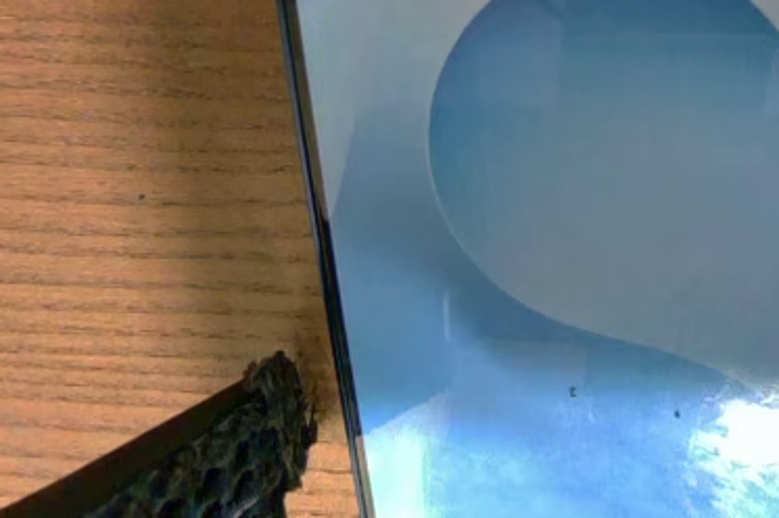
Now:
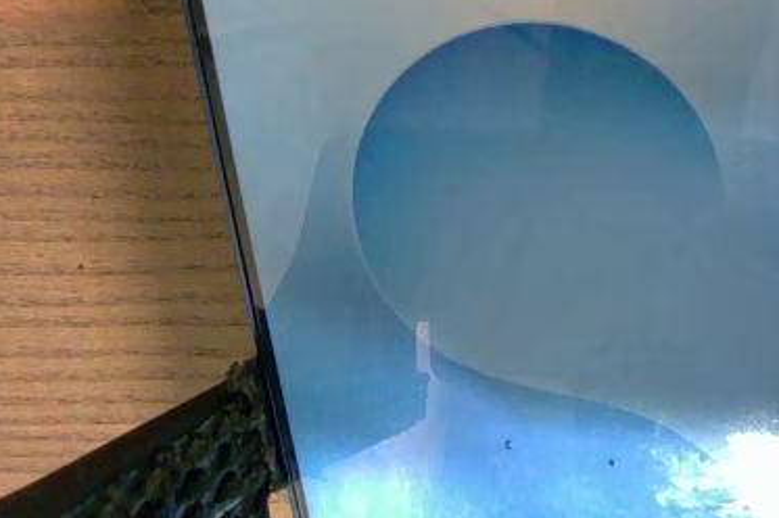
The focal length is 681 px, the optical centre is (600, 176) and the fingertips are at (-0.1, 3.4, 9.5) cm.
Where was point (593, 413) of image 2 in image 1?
[663, 363]
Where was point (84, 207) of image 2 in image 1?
[148, 135]
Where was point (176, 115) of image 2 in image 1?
[245, 42]
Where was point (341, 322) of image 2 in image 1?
[410, 258]
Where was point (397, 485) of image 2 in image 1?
[458, 428]
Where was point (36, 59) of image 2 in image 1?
out of view
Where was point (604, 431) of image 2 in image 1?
[673, 381]
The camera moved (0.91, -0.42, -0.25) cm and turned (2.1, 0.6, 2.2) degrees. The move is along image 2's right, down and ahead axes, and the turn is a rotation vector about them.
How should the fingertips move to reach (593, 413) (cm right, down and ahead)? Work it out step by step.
Match in image 1: (663, 363)
Lens distortion: small
Without the rotation = (663, 363) rotated by (-2.1, -0.6, -2.2) degrees = (664, 387)
Disparity in x = 664 − 593 = 71 px
Pixels from centre = 664 − 600 = 64 px
Depth = (focal length × move right − pixels from centre × move ahead) / disparity = (681 × 0.91 − 64 × (-0.25)) / 71 = (619.71 − (-16)) / 71 = 635.71 / 71 = 9.0 cm
Right of the camera = (x − centre x) × depth / focal length = (593 − 600) × 9.0 / 681 = -0.1 cm
Down from the camera = (y − centre y) × depth / focal length = (413 − 176) × 9.0 / 681 = 3.1 cm
From the fingertips = (right, down, depth) − fingertips = (-0.1, 3.1, 9.0) − (-0.1, 3.4, 9.5) = (0.0, -0.3, -0.5) cm
Between the fingers? yes
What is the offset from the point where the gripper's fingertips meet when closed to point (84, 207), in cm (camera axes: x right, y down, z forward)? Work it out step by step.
Match in image 1: (148, 135)
Lens distortion: small
Without the rotation = (148, 135) rotated by (-2.1, -0.6, -2.2) degrees = (137, 177)
Disparity in x = 137 − 84 = 53 px
Pixels from centre = 137 − 600 = -463 px
Depth = (focal length × move right − pixels from centre × move ahead) / disparity = (681 × 0.91 − (-463) × (-0.25)) / 53 = (619.71 − 115.75) / 53 = 503.96 / 53 = 9.5 cm
Right of the camera = (x − centre x) × depth / focal length = (84 − 600) × 9.5 / 681 = -7.2 cm
Down from the camera = (y − centre y) × depth / focal length = (207 − 176) × 9.5 / 681 = 0.4 cm
From the fingertips = (right, down, depth) − fingertips = (-7.2, 0.4, 9.5) − (-0.1, 3.4, 9.5) = (-7.1, -3.0, 0.0) cm
Between the fingers? no
